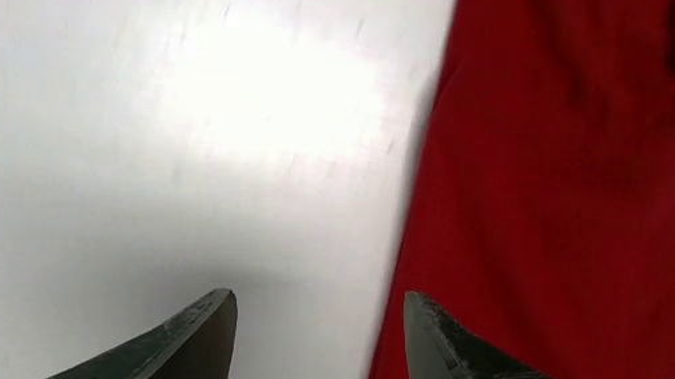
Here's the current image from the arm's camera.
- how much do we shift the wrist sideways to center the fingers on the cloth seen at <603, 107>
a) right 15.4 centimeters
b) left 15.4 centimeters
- a)
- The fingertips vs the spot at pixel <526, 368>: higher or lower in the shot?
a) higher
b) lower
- a)
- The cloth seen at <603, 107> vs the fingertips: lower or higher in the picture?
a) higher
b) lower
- a)
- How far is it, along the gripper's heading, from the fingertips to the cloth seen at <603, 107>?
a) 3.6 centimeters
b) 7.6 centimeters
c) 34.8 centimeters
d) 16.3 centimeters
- d)
